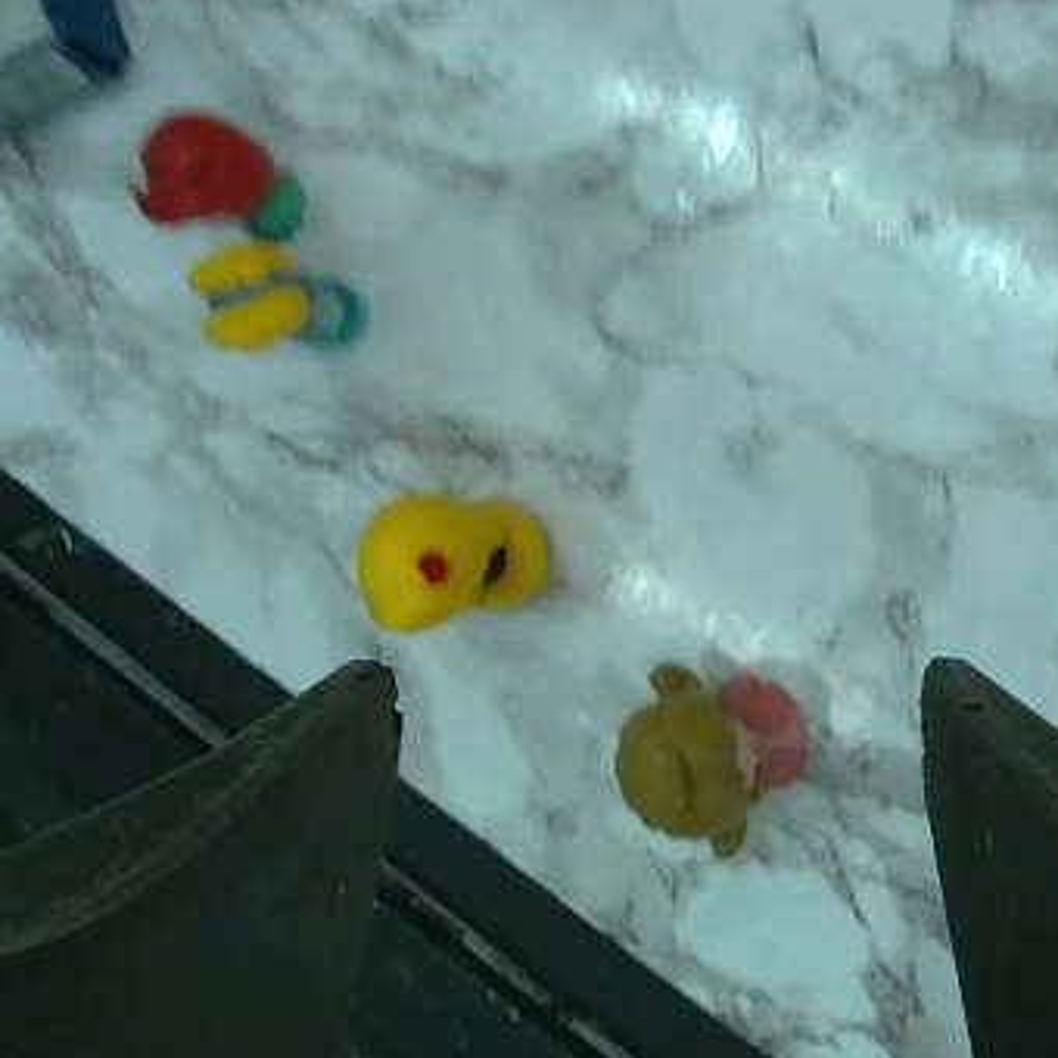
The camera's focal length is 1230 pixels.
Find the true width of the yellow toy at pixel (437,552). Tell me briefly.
The yellow toy at pixel (437,552) has a width of 31 mm.
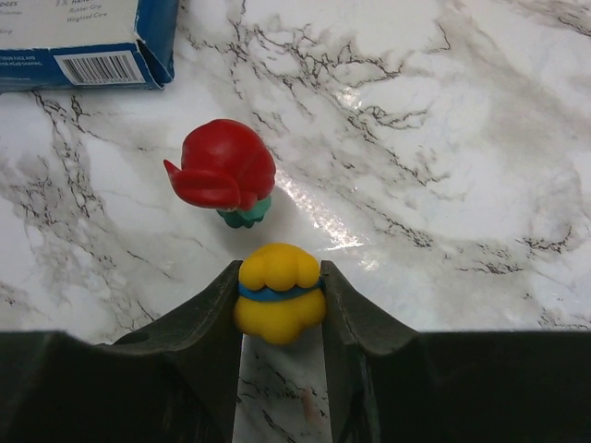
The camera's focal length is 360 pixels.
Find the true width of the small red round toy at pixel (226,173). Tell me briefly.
The small red round toy at pixel (226,173) has a width of 35 mm.
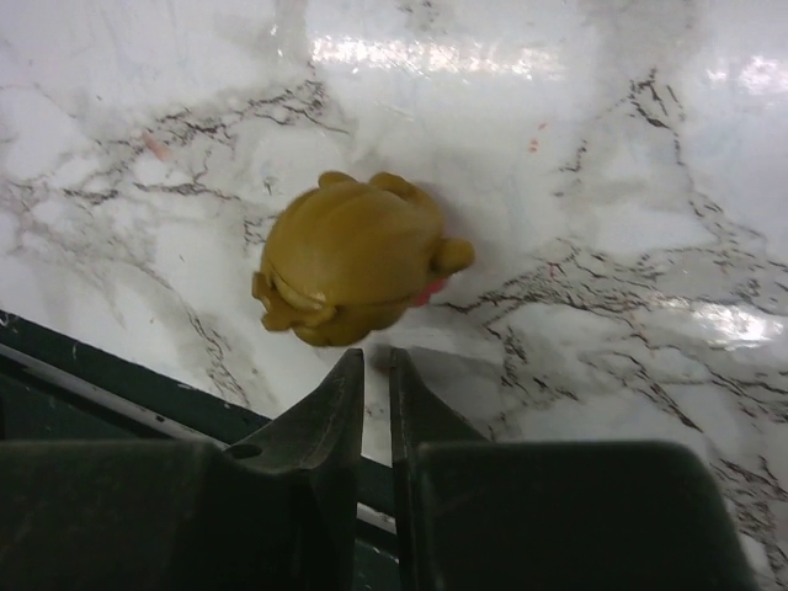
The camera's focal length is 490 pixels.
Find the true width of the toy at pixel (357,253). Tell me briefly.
The toy at pixel (357,253) has a width of 34 mm.
